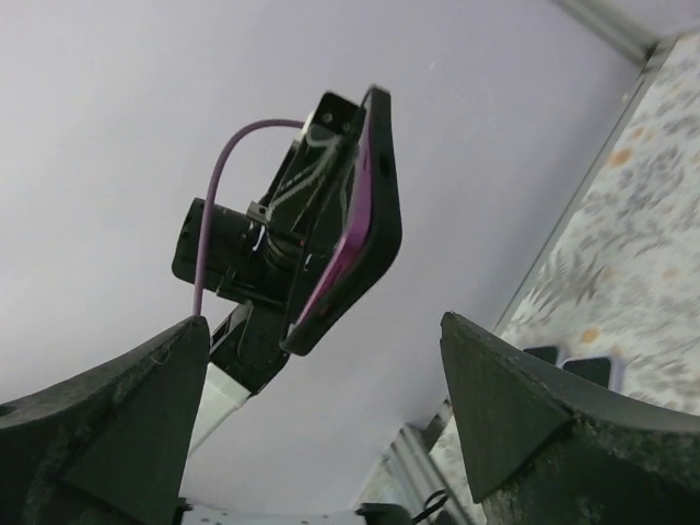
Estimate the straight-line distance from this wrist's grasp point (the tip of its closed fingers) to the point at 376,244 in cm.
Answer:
3.6

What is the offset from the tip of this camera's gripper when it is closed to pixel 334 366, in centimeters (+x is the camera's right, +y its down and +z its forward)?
(-1.9, 15.6, 64.8)

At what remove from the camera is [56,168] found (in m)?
0.658

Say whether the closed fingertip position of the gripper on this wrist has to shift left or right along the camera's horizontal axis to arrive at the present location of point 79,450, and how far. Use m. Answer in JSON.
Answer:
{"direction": "left", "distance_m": 0.033}

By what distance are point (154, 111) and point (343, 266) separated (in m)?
0.615

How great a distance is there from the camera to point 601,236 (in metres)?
0.634

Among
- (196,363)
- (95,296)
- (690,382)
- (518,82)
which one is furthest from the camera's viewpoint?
(518,82)

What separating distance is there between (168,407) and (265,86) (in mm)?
657

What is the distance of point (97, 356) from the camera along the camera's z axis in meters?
0.720

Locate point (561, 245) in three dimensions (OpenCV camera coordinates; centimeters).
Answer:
(30.4, -2.4, 69.7)

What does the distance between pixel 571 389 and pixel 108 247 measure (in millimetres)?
729

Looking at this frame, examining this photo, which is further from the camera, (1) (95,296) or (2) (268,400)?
(2) (268,400)

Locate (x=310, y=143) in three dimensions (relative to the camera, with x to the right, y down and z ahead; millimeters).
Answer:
(-28, -83, 332)

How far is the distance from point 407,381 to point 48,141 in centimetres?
67.5

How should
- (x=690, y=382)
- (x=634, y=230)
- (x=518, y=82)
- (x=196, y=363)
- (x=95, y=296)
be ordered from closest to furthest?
1. (x=196, y=363)
2. (x=690, y=382)
3. (x=634, y=230)
4. (x=95, y=296)
5. (x=518, y=82)

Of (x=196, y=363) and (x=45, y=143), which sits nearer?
(x=196, y=363)

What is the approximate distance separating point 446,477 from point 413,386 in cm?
18.2

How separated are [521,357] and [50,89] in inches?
29.52

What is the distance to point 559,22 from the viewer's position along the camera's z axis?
75.6 cm

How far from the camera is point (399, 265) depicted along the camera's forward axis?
78.4 cm

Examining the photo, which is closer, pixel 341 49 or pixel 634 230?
pixel 634 230

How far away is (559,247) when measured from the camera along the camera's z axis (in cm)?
70.0

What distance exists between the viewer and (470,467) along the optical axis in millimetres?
120

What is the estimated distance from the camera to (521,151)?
78.5 centimetres

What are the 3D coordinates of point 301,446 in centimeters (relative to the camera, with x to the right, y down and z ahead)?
(-8.6, 32.1, 81.5)

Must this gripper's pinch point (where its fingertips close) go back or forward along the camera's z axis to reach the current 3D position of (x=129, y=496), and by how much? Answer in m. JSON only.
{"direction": "back", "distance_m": 0.061}

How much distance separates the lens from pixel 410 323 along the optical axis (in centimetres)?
80.7
